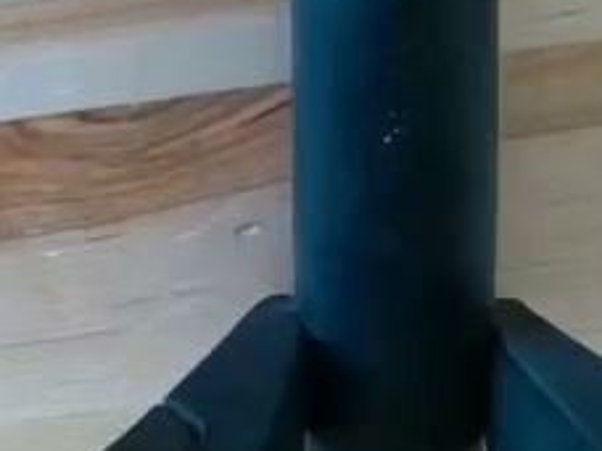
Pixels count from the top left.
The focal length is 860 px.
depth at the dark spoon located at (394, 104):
7.9 cm
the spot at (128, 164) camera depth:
10.5 cm
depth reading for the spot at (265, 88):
10.1 cm
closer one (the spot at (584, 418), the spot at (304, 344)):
the spot at (584, 418)
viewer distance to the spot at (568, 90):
10.4 cm
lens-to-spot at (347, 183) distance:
8.2 cm
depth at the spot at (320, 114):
8.2 cm
